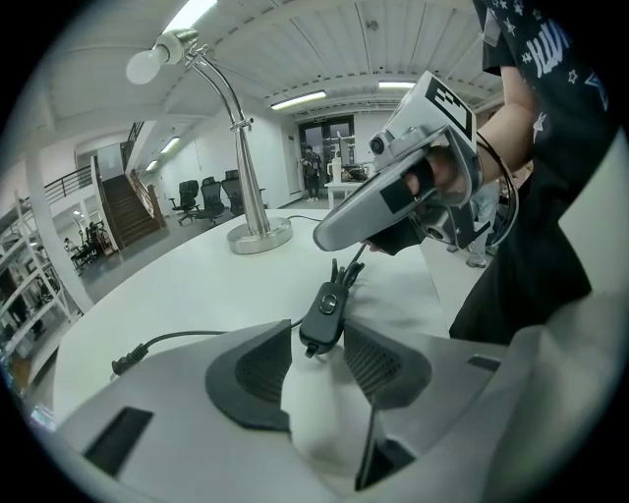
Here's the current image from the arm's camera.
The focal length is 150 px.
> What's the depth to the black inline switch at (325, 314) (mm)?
about 116 mm
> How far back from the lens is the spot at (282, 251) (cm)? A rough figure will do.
about 29 cm
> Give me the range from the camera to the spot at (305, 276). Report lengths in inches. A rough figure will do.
about 8 in
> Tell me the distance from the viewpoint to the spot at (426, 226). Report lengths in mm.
about 134 mm
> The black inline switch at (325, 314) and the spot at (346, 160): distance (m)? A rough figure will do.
about 2.09 m
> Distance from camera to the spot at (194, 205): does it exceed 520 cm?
no
